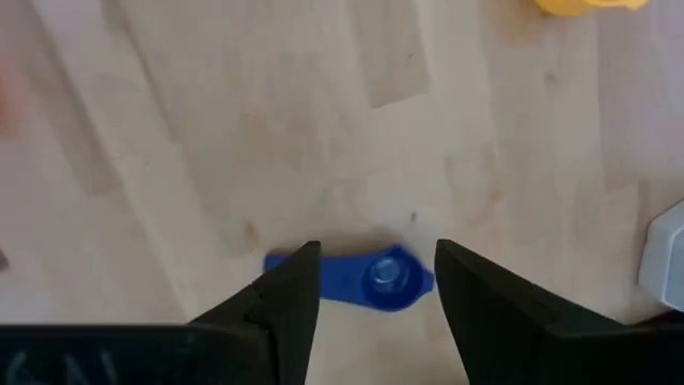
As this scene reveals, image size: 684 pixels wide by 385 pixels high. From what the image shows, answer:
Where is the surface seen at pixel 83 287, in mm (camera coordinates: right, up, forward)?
(-188, -67, 250)

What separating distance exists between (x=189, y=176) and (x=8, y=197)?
0.114 meters

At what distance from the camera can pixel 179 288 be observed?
0.861 feet

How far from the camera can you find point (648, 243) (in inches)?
12.42

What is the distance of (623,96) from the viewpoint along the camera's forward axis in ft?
0.925

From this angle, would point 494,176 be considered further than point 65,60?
Yes

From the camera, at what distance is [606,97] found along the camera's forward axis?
280 millimetres

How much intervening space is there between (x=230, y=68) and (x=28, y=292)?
21.4cm

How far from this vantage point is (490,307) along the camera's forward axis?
0.241ft

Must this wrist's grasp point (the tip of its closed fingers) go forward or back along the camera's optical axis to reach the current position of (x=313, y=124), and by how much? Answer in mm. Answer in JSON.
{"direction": "forward", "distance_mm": 137}

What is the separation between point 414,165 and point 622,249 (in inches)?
9.13

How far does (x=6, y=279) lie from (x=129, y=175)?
0.374 ft

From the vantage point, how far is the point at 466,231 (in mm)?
292

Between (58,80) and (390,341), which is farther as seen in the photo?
(390,341)

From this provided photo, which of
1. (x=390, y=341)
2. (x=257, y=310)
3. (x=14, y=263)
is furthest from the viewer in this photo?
(x=390, y=341)

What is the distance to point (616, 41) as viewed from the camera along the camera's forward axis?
268 millimetres

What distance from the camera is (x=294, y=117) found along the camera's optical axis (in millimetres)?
243

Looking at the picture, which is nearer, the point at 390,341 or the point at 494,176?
the point at 494,176

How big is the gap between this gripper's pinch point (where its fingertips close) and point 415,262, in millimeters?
167

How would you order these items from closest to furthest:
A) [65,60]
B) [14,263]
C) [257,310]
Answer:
[257,310], [65,60], [14,263]

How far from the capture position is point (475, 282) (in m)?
0.079

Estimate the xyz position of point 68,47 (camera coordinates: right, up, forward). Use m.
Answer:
(-0.167, 0.089, 0.208)

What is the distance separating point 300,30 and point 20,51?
6.59 inches

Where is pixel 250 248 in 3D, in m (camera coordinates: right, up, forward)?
(-0.070, -0.041, 0.264)

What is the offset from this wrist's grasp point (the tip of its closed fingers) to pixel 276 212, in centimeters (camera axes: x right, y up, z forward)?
(-6.0, 0.5, 15.0)

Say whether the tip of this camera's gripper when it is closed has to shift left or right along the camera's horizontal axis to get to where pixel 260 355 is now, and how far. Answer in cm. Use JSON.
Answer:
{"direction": "left", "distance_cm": 2.3}

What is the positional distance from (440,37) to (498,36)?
45 mm
